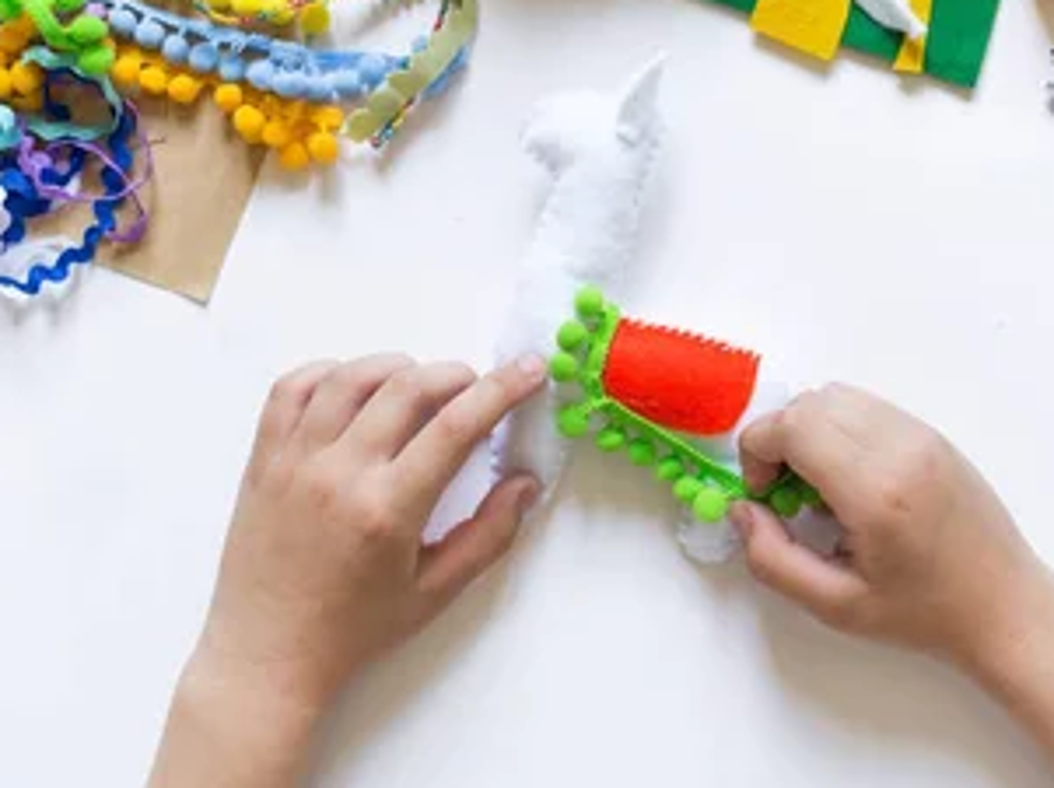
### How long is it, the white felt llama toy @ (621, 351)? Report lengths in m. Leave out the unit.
0.171

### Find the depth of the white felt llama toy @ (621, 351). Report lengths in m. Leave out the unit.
0.714

